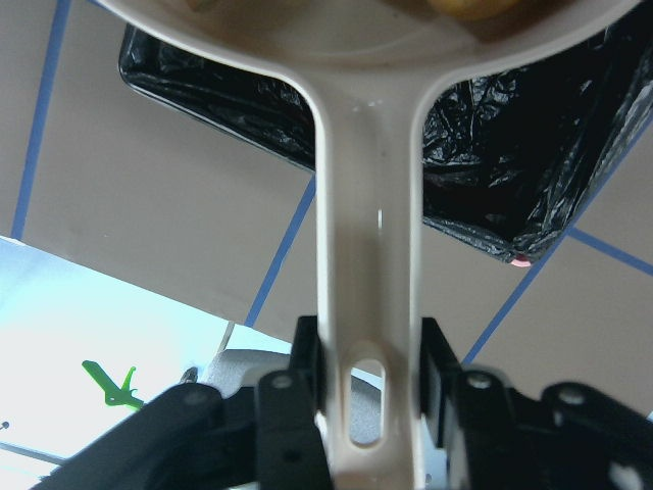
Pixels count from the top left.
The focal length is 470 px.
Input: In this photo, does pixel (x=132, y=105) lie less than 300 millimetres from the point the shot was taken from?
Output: No
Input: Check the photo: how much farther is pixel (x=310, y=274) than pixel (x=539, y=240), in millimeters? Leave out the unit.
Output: 152
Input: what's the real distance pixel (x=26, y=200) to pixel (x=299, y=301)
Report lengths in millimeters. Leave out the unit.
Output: 283
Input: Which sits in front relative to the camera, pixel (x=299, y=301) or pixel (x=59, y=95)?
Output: pixel (x=59, y=95)
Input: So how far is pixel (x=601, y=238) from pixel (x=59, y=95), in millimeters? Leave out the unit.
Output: 524
